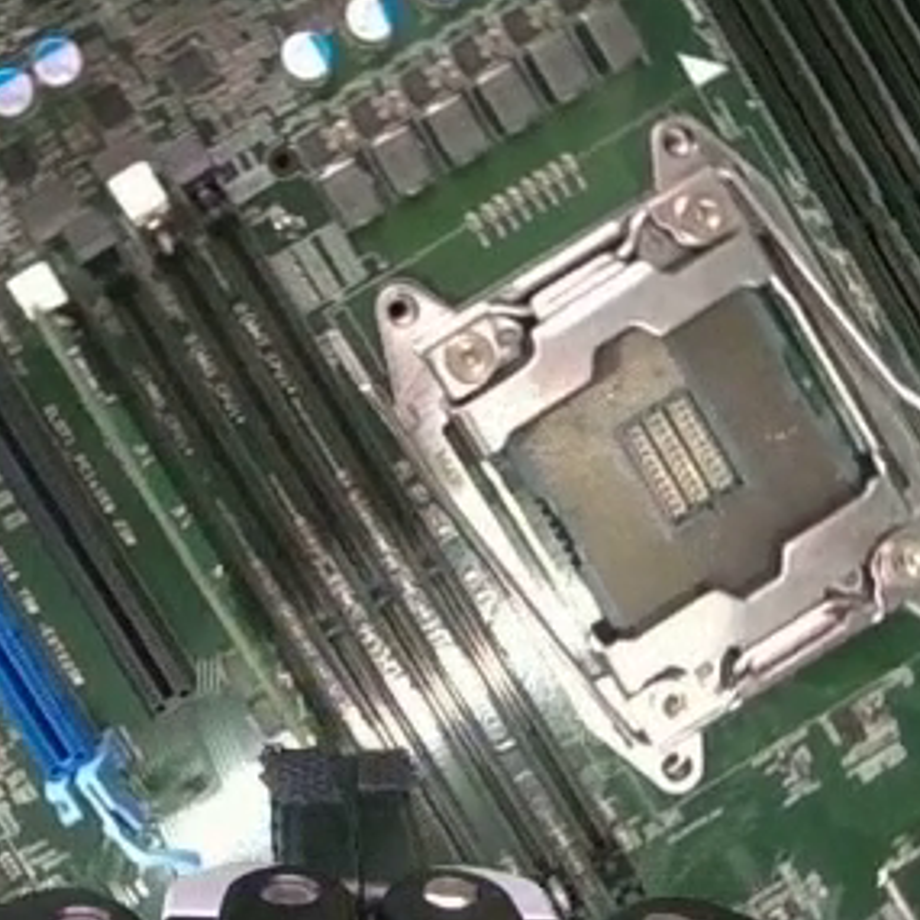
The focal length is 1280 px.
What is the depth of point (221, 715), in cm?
22.4
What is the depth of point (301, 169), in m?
0.222
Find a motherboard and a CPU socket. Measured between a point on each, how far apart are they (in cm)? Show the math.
Motherboard: pixel (485, 276), depth ≈ 22.3 cm
CPU socket: pixel (673, 437), depth ≈ 22.4 cm
Offset across the image ≈ 4.4 cm
Depth offset = 22.4 - 22.3 = 0.1 cm
Distance = √(offset across the image² + depth offset²) = √(4.4² + 0.1²) = 4.4 cm
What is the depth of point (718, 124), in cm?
22.4
